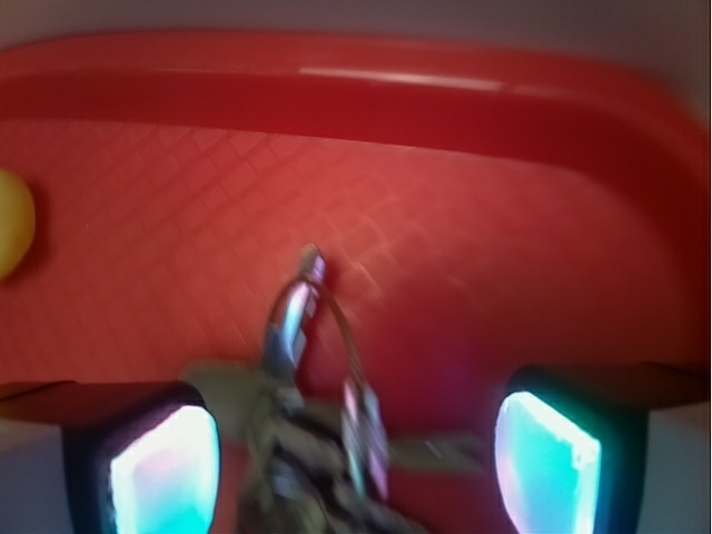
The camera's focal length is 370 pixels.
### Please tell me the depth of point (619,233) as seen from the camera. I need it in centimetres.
8.1 centimetres

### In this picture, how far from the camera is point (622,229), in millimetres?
81 millimetres

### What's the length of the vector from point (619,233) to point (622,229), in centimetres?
0.1 centimetres

